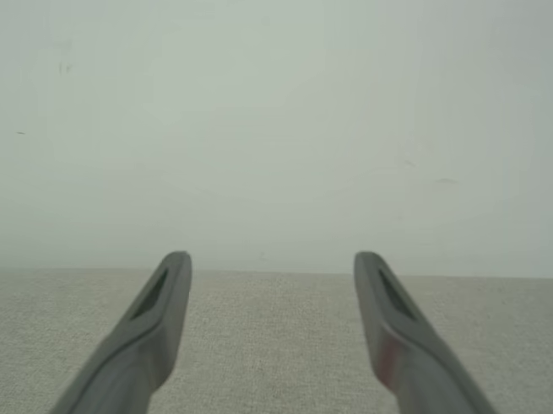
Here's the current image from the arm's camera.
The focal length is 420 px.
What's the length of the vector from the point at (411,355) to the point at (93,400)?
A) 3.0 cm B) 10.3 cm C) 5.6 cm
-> C
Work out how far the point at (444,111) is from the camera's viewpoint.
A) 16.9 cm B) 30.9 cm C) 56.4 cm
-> C
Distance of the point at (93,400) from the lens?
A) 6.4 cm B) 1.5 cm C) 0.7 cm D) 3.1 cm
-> A
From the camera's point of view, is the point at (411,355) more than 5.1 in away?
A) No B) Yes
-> A
